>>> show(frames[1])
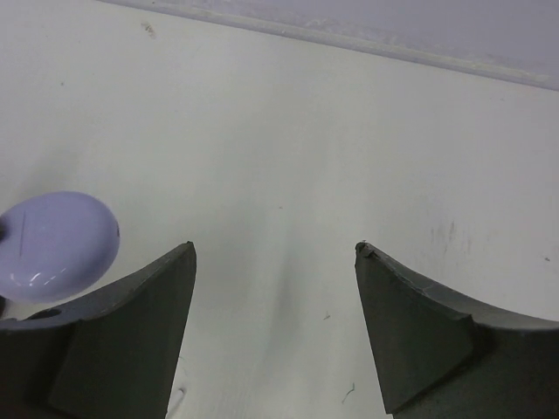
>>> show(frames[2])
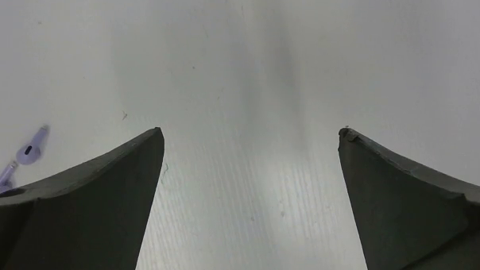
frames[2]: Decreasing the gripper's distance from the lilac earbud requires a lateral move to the left.
